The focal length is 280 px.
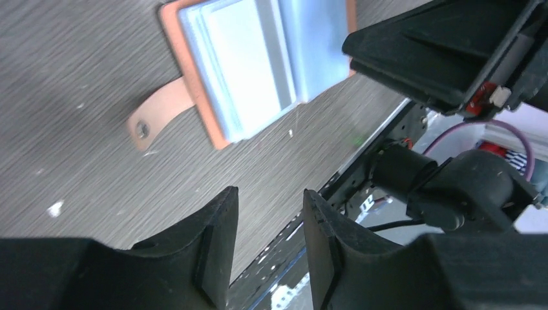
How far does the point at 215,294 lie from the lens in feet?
0.290

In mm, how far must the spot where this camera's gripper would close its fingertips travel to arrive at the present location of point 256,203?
128

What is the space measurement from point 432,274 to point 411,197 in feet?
0.957

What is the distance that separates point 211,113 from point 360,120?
185 mm

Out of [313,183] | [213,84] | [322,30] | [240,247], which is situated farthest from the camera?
[313,183]

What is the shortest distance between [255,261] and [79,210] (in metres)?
0.188

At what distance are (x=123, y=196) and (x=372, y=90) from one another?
10.32 inches

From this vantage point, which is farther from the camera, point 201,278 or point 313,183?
point 313,183

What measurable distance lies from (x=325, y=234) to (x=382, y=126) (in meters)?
0.299

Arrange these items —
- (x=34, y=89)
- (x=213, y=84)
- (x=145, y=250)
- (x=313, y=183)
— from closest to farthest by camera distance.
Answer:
(x=145, y=250), (x=34, y=89), (x=213, y=84), (x=313, y=183)

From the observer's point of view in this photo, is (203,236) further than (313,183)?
No

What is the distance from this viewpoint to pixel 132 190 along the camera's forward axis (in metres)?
0.193

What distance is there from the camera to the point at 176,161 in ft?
0.672

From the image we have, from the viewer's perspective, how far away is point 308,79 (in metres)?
0.229

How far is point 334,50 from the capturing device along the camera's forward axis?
9.17 inches

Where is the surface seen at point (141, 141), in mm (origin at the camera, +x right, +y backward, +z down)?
(-75, -158, -9)

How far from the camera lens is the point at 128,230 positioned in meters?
0.205

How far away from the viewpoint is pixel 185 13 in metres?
0.158

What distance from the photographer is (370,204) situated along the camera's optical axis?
0.405 m

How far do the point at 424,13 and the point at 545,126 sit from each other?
0.520 meters

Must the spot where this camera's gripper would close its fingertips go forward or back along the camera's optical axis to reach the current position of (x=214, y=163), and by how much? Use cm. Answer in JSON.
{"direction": "forward", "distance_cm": 7.5}

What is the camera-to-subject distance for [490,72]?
6.04 inches

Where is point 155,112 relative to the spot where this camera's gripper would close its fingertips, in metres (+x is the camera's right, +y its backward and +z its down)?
(-0.070, -0.021, -0.045)

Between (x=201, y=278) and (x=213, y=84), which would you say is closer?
(x=201, y=278)

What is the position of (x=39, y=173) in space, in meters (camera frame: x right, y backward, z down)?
(-0.134, -0.157, 0.009)

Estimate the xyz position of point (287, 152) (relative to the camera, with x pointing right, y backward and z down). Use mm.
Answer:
(13, -269, -4)

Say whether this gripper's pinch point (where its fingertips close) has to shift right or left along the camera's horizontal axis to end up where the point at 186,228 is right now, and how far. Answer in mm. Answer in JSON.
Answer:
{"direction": "left", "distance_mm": 25}
